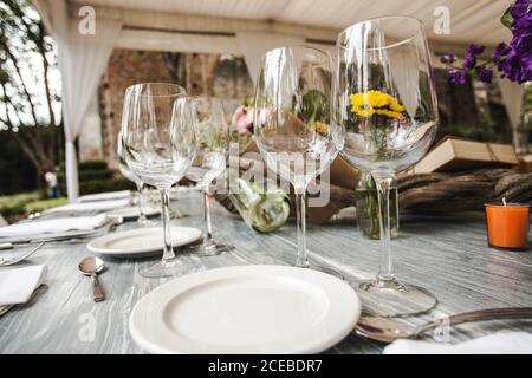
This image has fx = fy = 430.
Question: Let me know the depth of the clear glass bottle near <372, 208>.
Answer: around 0.511 meters

Question: Range to the wine glass near <387, 128>?
Answer: around 0.327 meters

Question: how far is pixel <446, 163> from the clear glass bottle near <372, 208> in real life
Answer: around 0.134 meters

Question: what depth is the glass vase near <260, 203> at
Answer: around 0.561 meters

Question: Estimate depth: the dinner plate near <245, 312>.
Answer: around 0.291 meters

Question: Please tell me the depth of pixel <384, 36> as seen from the camera.
Answer: around 0.323 meters

